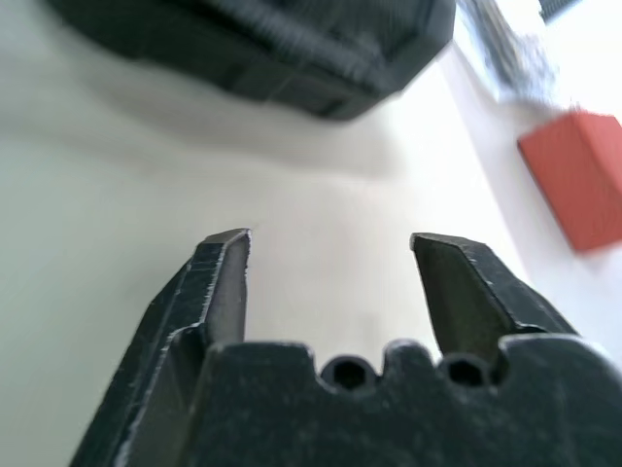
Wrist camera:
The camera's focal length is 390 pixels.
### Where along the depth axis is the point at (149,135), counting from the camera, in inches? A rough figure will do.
approx. 4 in

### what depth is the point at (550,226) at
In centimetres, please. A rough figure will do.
approx. 32 cm

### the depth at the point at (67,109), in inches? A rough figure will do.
approx. 4 in

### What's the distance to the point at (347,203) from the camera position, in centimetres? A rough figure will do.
approx. 16 cm

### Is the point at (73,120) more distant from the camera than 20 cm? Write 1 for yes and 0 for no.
0

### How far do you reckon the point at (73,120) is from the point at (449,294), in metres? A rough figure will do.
approx. 0.11 m

